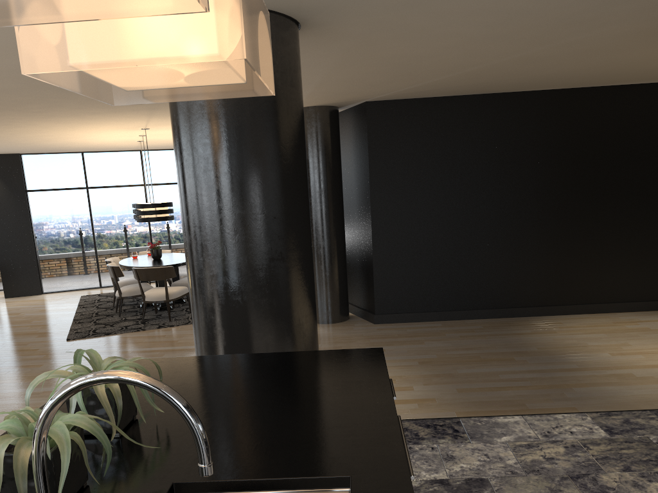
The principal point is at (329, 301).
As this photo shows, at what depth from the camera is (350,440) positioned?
1516mm

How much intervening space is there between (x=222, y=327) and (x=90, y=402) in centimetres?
174

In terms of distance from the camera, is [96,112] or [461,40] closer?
[461,40]

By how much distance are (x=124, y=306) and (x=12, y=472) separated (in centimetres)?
864

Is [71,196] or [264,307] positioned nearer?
[264,307]

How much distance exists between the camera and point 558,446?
3222 millimetres

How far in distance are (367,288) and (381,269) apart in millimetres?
369

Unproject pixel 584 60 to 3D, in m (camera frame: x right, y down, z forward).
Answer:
(2.31, -2.17, 5.12)

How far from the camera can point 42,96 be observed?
5.32m

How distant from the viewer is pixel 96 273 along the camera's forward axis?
38.3 ft

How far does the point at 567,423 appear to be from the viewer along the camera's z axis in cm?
351

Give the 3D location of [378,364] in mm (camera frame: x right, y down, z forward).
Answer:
(185, 242, 2140)

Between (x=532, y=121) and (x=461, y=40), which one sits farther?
(x=532, y=121)

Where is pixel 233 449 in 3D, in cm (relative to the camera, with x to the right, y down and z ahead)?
(-25, 39, 150)

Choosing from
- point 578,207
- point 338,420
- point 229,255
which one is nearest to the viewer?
point 338,420

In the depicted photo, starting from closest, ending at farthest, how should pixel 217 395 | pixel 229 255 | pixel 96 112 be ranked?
pixel 217 395 < pixel 229 255 < pixel 96 112

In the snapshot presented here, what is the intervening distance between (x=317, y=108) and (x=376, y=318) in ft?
8.82

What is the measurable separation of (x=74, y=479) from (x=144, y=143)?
9.94 metres

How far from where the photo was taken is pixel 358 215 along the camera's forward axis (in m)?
7.37

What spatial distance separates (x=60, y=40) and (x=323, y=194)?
5.84 meters

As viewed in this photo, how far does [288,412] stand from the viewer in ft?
5.68

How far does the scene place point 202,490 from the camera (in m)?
1.35

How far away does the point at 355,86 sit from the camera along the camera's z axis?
5738 mm
